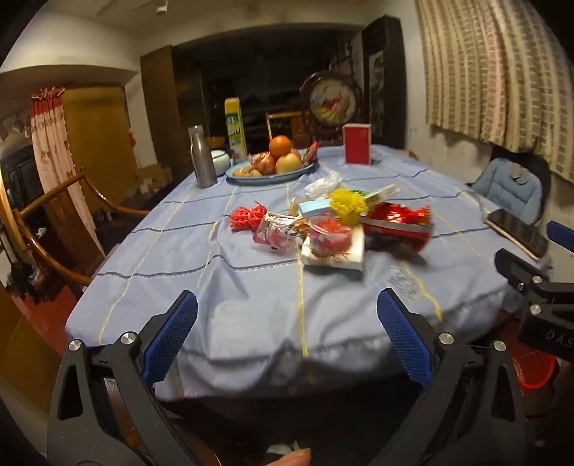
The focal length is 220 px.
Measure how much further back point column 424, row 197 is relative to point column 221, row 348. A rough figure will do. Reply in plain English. The depth of point column 424, row 197 exceeds that of point column 221, row 348 by 273 millimetres.
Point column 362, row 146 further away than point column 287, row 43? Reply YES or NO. NO
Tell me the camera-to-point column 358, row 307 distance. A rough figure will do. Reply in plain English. In this image, the depth of point column 358, row 307 is roughly 221 millimetres.
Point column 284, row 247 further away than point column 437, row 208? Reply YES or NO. NO
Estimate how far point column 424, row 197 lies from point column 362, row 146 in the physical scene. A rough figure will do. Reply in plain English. The straight-line distance between point column 362, row 146 and point column 424, row 197 is 329 millimetres.
